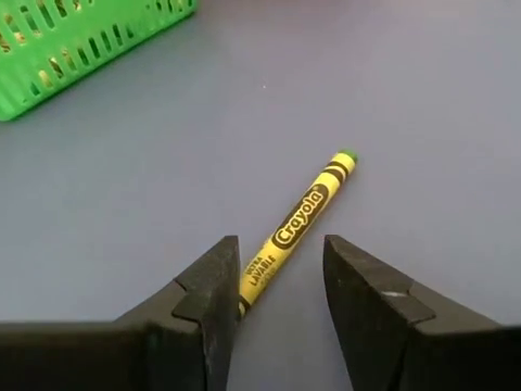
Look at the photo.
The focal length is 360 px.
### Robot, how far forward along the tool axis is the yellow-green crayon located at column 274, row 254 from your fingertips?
Still 0.3 inches.

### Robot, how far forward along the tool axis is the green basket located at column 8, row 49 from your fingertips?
Still 2.6 inches.

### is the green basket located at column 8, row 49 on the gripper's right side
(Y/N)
N.

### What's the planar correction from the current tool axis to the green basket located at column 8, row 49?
Move the gripper 4.5 inches to the left and 2.4 inches up.

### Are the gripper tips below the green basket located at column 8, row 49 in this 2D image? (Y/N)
Y.

